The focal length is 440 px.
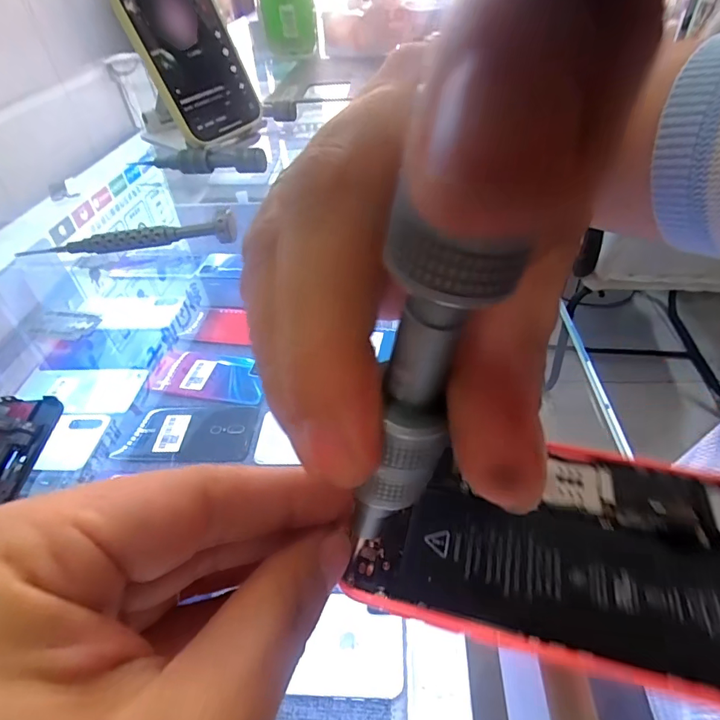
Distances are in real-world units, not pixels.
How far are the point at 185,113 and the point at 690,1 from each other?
202.6cm

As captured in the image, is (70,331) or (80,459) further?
(70,331)

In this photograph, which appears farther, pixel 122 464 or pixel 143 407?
pixel 143 407

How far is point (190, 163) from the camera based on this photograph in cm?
33.7

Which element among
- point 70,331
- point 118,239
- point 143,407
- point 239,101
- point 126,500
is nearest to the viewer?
point 126,500

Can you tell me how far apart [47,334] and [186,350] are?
1367mm

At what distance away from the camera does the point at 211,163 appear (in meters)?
0.338

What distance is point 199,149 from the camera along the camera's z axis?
1.112 ft

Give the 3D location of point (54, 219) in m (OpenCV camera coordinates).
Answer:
(-1.198, -0.550, 1.729)

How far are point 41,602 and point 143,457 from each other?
1.558 feet

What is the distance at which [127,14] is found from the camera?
29.9cm

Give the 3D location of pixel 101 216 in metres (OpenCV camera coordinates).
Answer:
(-1.166, -0.647, 1.984)

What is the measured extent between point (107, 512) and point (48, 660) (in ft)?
0.067

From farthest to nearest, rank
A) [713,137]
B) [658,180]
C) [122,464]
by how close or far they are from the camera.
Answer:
[122,464], [658,180], [713,137]

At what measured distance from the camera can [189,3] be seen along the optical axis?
1.054ft

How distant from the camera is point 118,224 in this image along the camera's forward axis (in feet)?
6.674

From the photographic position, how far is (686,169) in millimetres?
220

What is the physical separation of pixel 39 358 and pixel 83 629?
1.950 meters

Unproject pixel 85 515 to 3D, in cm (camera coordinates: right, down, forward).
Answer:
(-4.4, 2.5, 7.1)

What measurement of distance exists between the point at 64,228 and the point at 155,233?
75.42 inches

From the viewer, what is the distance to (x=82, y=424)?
1.706ft

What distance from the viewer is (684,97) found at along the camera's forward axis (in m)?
0.215

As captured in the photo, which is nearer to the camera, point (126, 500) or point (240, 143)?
point (126, 500)
